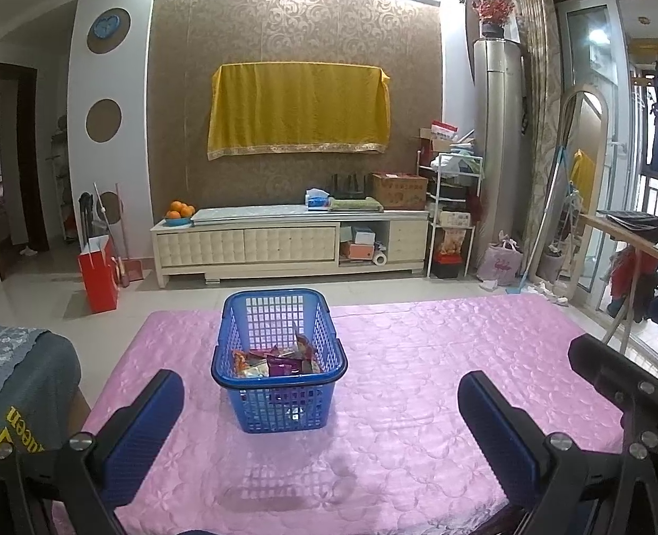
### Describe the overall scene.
A blue plastic basket holding some packaged items sits on a pink quilted surface in a home living area. Behind it, a long cream cabinet stands against a patterned brown wall with a yellow cloth hanging on it. Black gripper parts are visible along the lower edges of the view.

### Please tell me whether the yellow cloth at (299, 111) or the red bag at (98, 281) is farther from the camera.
the yellow cloth

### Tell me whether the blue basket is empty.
No, there are some packaged items inside it.

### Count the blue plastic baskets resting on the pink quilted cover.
One basket

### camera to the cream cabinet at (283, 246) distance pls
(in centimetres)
about 192 centimetres

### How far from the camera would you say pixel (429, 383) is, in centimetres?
about 55 centimetres

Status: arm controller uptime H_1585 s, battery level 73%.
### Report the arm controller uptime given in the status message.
H_1585 s

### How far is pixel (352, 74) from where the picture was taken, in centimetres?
about 186 centimetres

